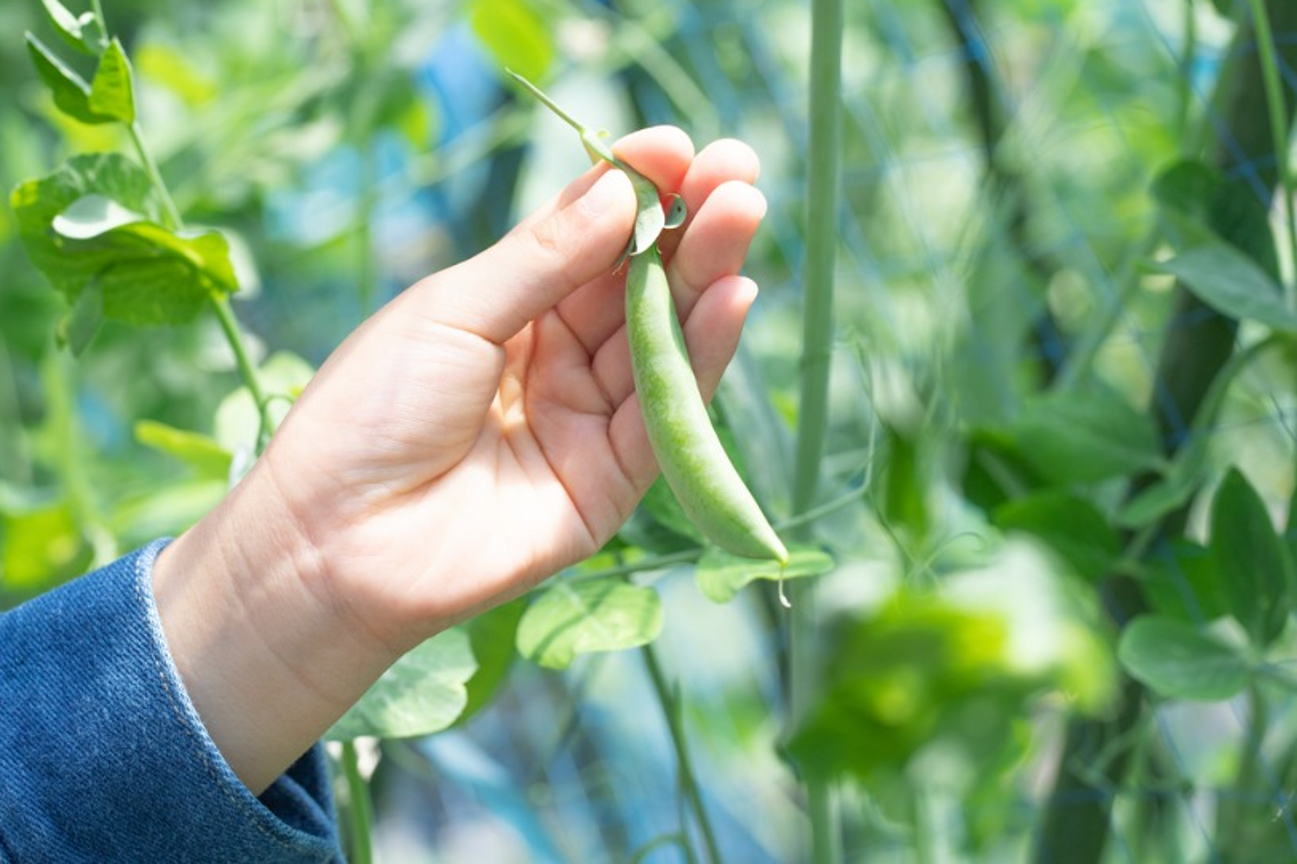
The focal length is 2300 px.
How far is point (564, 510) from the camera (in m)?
0.474
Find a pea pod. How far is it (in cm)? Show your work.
Position in the image: (676, 384)
Edge pixels: (513, 74), (745, 554)
Apparent size = sqrt((745 - 513)^2 + (554 - 74)^2) = 533 px
Actual size ≈ 10.3 cm
Distance from the camera = focal length * actual size / apparent size = 2300 * 10.3 / 533 = 44.4 cm
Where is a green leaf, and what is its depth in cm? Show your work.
Position in the image: (117, 243)
Edge pixels: (19, 186), (229, 293)
Apparent size = sqrt((229 - 19)^2 + (293 - 186)^2) = 236 px
Actual size ≈ 5.0 cm
Distance from the camera = focal length * actual size / apparent size = 2300 * 5.0 / 236 = 48.7 cm
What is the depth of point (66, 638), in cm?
46.3
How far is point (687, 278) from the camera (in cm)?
46.5
